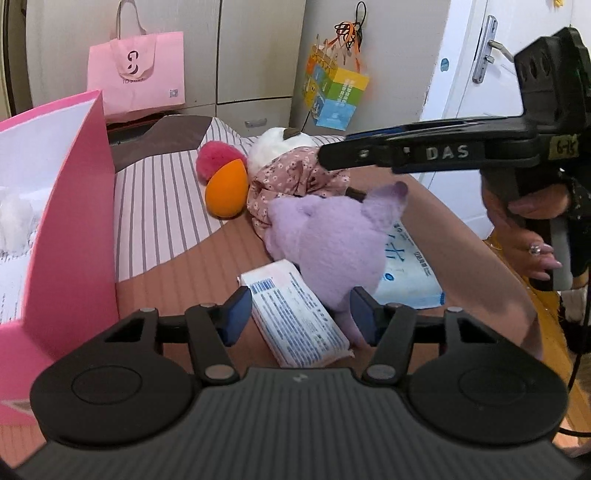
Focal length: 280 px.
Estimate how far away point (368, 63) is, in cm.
69.2
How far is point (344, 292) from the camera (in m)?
0.166
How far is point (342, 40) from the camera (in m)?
0.691
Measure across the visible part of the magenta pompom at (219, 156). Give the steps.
True size ≈ 4.9 cm
Edge pixels: (195, 168), (237, 148)
Size in pixels = √((237 − 195)² + (168 − 148)²) = 47 px
